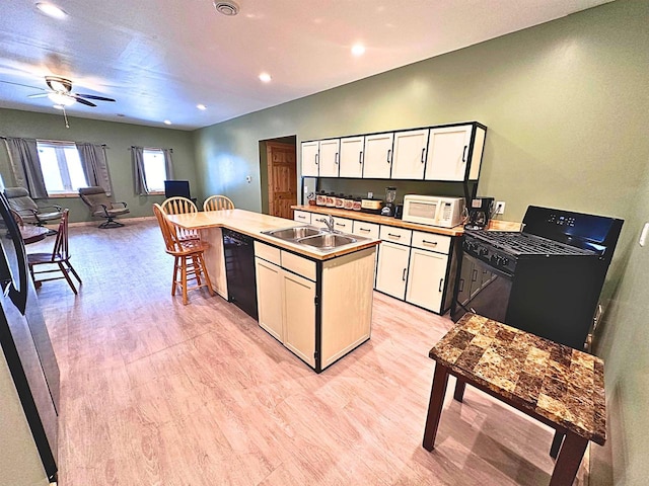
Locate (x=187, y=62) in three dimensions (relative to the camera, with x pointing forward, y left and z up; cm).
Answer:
(297, 160, 211)

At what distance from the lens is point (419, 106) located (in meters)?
2.97

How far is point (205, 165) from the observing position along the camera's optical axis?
768 cm

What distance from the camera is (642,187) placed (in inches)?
69.9

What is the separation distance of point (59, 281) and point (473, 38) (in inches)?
216

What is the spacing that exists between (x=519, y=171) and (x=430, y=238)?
102 centimetres

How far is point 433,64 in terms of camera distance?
9.13ft

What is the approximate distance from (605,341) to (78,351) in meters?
3.87

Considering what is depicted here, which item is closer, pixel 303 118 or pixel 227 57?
pixel 227 57

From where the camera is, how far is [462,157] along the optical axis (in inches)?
94.7

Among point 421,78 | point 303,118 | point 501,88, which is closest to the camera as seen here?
point 501,88

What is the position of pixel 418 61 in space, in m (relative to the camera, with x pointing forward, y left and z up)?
(2.87, -1.05, 2.04)

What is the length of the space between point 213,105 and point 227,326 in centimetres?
442

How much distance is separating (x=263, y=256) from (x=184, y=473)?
4.40ft

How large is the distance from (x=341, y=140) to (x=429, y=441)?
3.20m

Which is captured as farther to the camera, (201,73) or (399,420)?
(201,73)

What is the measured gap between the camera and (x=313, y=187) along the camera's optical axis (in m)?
4.50

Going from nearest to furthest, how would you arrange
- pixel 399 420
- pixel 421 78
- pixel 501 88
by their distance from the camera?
pixel 399 420 → pixel 501 88 → pixel 421 78

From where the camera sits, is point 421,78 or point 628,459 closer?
point 628,459

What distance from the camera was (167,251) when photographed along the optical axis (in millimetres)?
2678

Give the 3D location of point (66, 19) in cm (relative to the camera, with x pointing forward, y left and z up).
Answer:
(219, 221, 192)

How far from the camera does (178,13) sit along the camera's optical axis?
2.06 metres

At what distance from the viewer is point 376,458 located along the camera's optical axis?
1.31m
